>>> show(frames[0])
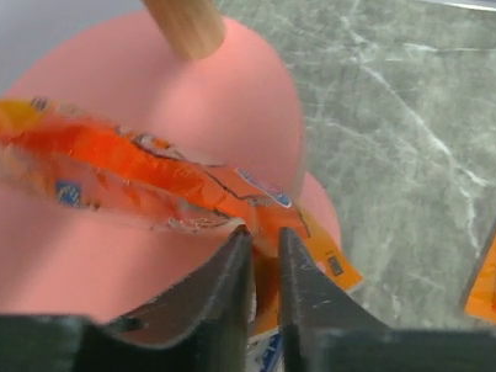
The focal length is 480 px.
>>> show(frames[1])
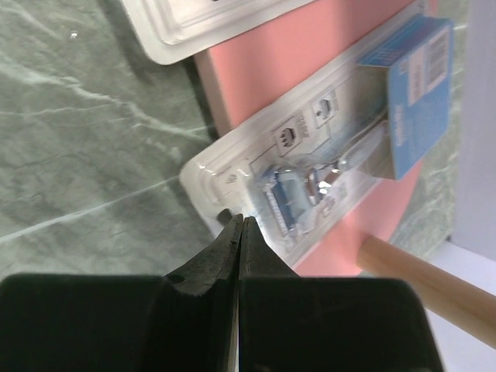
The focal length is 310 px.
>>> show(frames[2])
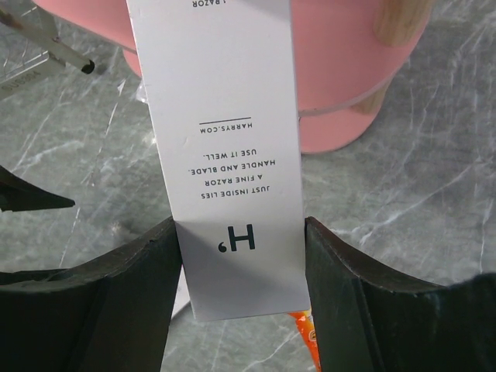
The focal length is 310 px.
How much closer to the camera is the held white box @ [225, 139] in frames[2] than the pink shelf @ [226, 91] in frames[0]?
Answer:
0.116 meters
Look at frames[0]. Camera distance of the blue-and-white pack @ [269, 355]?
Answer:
0.331 meters
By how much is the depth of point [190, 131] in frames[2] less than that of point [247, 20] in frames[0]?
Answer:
0.403 meters
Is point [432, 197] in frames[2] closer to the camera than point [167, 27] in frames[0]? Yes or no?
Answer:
no
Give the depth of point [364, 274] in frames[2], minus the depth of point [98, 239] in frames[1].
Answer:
-0.070 meters
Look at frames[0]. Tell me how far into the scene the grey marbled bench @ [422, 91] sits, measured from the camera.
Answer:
0.426 meters
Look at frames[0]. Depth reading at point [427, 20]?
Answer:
0.457 meters
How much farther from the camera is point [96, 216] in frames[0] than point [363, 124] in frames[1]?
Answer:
0.041 meters
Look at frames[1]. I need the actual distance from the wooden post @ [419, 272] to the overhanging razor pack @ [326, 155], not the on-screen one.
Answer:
0.124 meters
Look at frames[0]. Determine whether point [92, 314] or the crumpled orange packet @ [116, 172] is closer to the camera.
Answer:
the crumpled orange packet @ [116, 172]
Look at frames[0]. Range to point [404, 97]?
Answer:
0.428 meters
